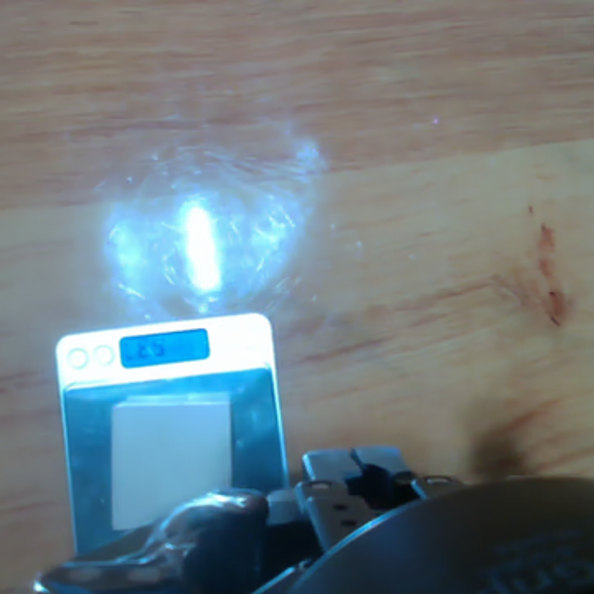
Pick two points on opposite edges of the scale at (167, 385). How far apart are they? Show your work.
Real size: about 10.4 cm
Edges: (65, 444), (281, 420)
Size in the image = sqrt((281 - 65)^2 + (444 - 420)^2) = 217 px
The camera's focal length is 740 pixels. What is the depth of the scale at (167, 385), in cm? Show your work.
Depth = focal length * real size / size in the image = 740 * 10.4 / 217 = 35.5 cm
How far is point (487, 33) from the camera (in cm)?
38.5
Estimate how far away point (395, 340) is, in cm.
37.4
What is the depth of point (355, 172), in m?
0.38
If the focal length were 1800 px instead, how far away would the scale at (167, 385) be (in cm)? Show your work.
Depth = focal length * real size / size in the image = 1800 * 10.4 / 217 = 86.3 cm
